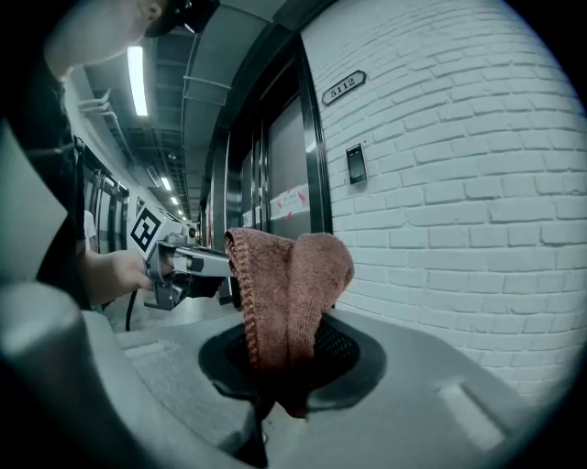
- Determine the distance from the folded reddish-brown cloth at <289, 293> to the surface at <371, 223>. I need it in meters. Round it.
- 0.49 m.
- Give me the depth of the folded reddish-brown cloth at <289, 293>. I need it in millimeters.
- 75 mm.
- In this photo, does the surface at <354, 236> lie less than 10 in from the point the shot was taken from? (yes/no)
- No.
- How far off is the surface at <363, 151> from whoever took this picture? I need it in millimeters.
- 463 mm.
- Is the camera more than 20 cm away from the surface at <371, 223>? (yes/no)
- Yes.
